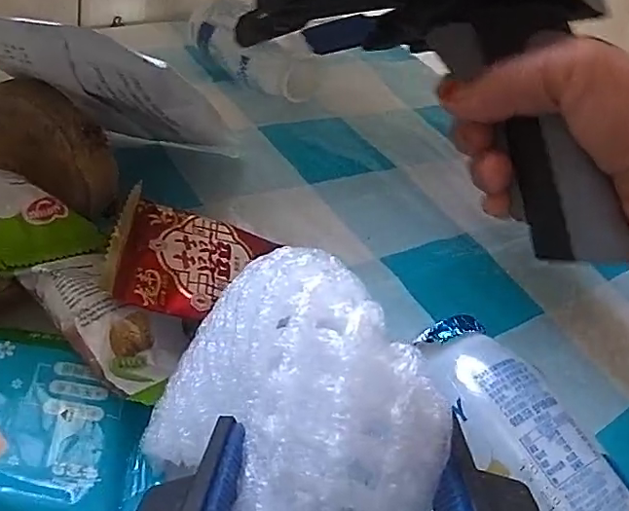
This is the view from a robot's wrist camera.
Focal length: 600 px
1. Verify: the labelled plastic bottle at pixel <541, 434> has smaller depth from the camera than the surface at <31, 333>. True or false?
True
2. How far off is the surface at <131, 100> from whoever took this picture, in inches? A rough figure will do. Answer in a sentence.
The surface at <131, 100> is at a depth of 8 in.
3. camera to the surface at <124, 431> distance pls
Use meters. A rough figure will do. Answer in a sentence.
The distance from the camera to the surface at <124, 431> is 0.16 m.
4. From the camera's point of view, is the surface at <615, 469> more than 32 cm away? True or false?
False
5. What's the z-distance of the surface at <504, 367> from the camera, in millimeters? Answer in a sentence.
In this image, the depth of the surface at <504, 367> is roughly 166 mm.
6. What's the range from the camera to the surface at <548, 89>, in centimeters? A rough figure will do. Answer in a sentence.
The surface at <548, 89> sits 19 cm from the camera.
